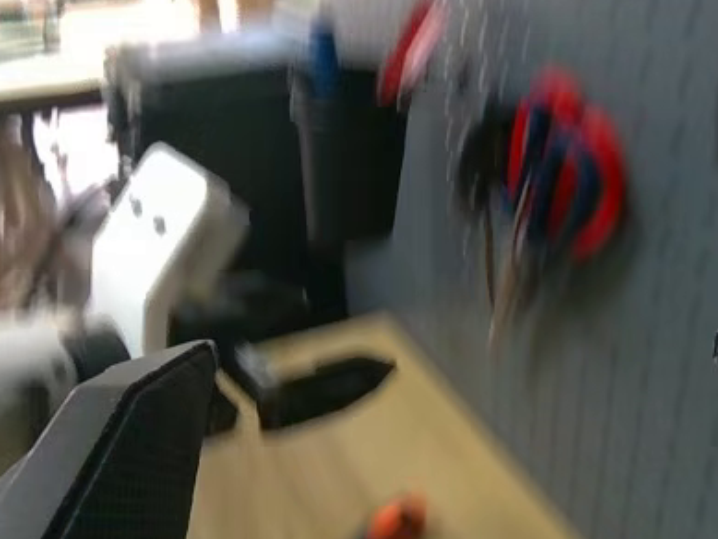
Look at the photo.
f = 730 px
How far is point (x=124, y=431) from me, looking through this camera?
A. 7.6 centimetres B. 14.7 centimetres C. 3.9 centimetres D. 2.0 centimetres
A. 7.6 centimetres

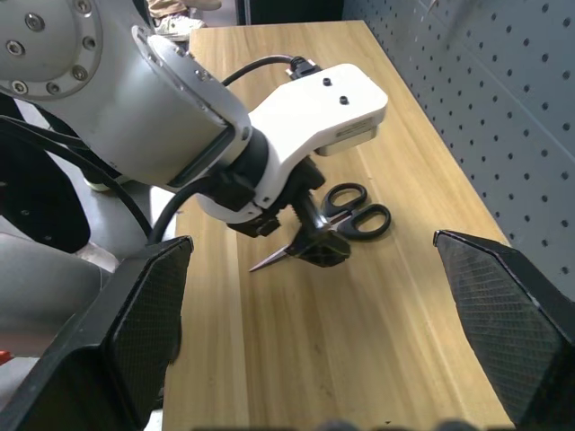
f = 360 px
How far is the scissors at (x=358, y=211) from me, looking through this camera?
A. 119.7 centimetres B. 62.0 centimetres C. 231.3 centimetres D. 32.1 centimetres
D. 32.1 centimetres

